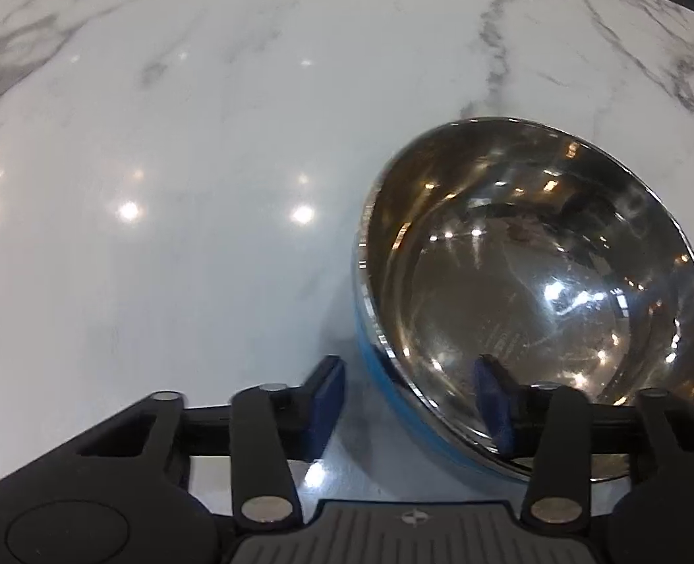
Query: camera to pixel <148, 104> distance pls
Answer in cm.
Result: around 23.4 centimetres
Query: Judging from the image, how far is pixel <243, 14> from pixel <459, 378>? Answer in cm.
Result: around 26.2 centimetres
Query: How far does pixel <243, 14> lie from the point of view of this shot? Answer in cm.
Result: around 28.1 centimetres
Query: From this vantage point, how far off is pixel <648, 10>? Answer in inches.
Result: around 16.4 inches
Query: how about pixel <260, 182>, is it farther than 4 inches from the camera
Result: yes
